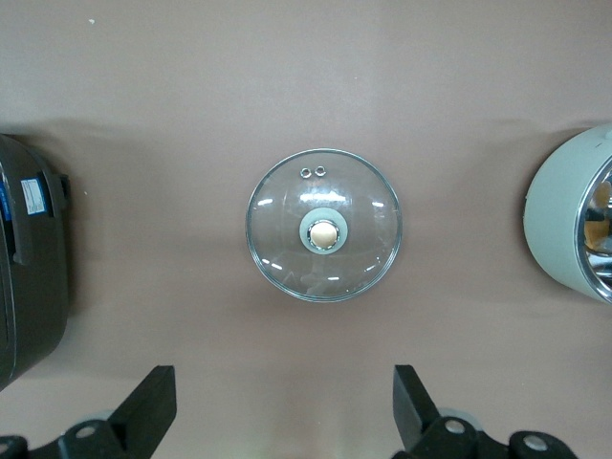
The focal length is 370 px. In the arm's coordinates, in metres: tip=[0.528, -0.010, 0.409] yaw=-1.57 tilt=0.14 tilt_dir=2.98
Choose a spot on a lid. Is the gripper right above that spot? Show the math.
Lid: at (323, 215)
Going straight down, the gripper lands at: (308, 215)
Error right in the picture ≈ 0.023 m
Error up in the picture ≈ 0.000 m
Picture right, in the arm's axes = (cos(yaw), sin(yaw)) = (cos(-1.57), sin(-1.57)) = (0.001, -1.000)
Picture up, in the arm's axes = (-sin(yaw), cos(yaw)) = (1.000, 0.001)
Move = error right · picture right + error up · picture up = 0.023 · (0.001, -1.000) + 0.000 · (1.000, 0.001) = (0.000, -0.023) m
Goal = tip + move = (0.528, -0.010) + (0.000, -0.023) = (0.528, -0.033) m
Length of the move = √(0.000² + (-0.023)²) = 0.023 m
Lined up (within 0.02 m)? 0.023 ≥ 0.02, so no
